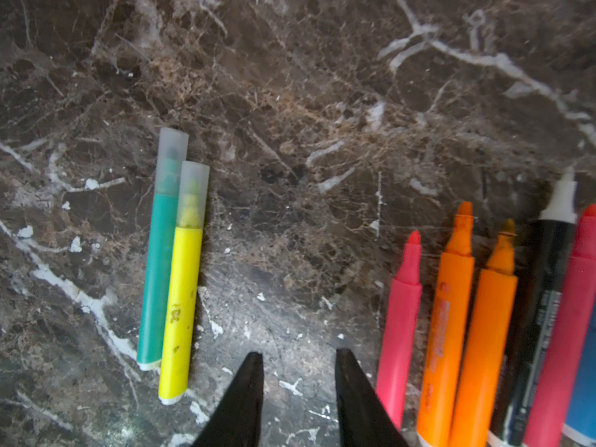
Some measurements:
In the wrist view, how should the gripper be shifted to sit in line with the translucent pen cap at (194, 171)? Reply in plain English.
6.1cm to the left and 4.8cm up.
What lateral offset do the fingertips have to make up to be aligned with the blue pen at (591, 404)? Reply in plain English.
I'd say 14.2cm to the right.
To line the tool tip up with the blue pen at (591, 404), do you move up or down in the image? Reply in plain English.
Down from the camera's view.
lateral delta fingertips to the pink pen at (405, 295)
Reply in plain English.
Estimate: 5.5cm to the right.
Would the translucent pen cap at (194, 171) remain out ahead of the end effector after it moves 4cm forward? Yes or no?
Yes
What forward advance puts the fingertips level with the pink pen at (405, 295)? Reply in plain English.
3.9cm along the approach axis.
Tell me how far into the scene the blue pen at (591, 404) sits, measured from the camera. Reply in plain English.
Roughly 12.1cm from the viewpoint.
